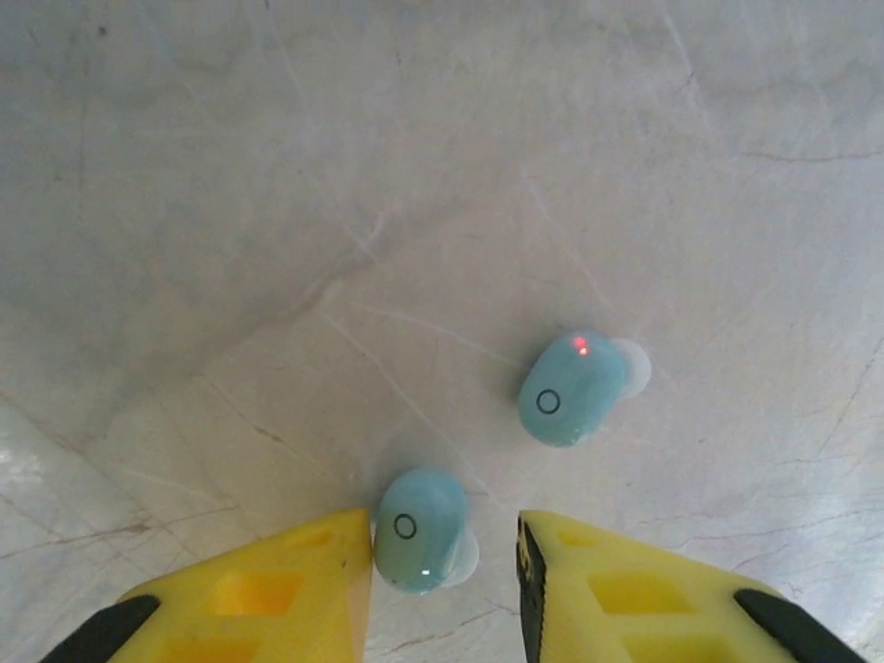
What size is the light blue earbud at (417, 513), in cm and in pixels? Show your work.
Physical size ≈ 1.9 cm
Opposite edges: (408, 471), (434, 588)
Size in pixels = sqrt((434 - 408)^2 + (588 - 471)^2) = 120 px
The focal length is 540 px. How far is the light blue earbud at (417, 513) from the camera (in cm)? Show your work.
Distance = focal length * physical size / size in pixels = 540 * 1.9 / 120 = 8.6 cm
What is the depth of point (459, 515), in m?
0.089
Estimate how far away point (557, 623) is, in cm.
6.4
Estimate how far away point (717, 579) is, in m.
0.066
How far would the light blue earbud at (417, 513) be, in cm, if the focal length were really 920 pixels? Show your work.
Distance = focal length * physical size / size in pixels = 920 * 1.9 / 120 = 14.6 cm
